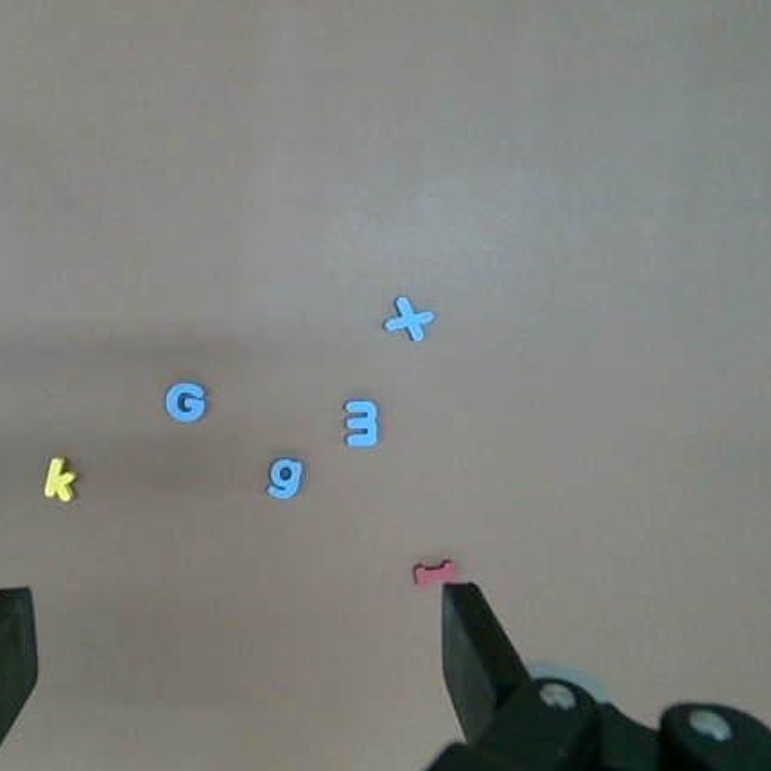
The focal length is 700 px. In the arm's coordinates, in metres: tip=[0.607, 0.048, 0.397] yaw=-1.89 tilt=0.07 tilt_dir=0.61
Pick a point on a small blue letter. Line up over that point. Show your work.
Small blue letter: pixel (187, 395)
Spot straight below the gripper: (295, 380)
Error right in the picture ≈ -0.088 m
Error up in the picture ≈ -0.011 m
Picture right, in the arm's axes = (cos(yaw), sin(yaw)) = (cos(-1.89), sin(-1.89)) = (-0.314, -0.949)
Picture up, in the arm's axes = (-sin(yaw), cos(yaw)) = (0.949, -0.314)
Move = error right × picture right + error up × picture up = -0.088 × (-0.314, -0.949) + (-0.011) × (0.949, -0.314) = (0.017, 0.087) m
Goal = tip + move = (0.607, 0.048) + (0.017, 0.087) = (0.624, 0.135) m
Distance to move = √(0.017² + 0.087²) = 0.089 m
Lined up to begin with (within 0.02 m)? 0.089 ≥ 0.02, so no
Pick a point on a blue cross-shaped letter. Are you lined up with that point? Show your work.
Blue cross-shaped letter: pixel (411, 321)
Spot straight below the gripper: (295, 380)
Error right in the picture ≈ 0.092 m
Error up in the picture ≈ 0.046 m
Picture right, in the arm's axes = (cos(yaw), sin(yaw)) = (cos(-1.89), sin(-1.89)) = (-0.314, -0.949)
Picture up, in the arm's axes = (-sin(yaw), cos(yaw)) = (0.949, -0.314)
Move = error right × picture right + error up × picture up = 0.092 × (-0.314, -0.949) + 0.046 × (0.949, -0.314) = (0.015, -0.102) m
Goal = tip + move = (0.607, 0.048) + (0.015, -0.102) = (0.622, -0.054) m
Distance to move = √(0.015² + (-0.102)²) = 0.103 m
Lined up (within 0.02 m)? 0.103 ≥ 0.02, so no
